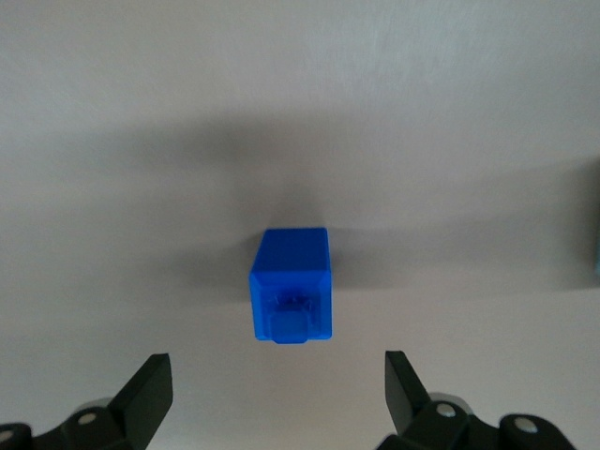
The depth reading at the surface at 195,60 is 23 centimetres.
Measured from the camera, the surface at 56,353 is 31 centimetres away.
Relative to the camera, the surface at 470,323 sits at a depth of 29 centimetres.
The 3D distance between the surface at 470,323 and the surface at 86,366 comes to 33 centimetres.
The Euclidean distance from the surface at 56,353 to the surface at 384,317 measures 28 centimetres.
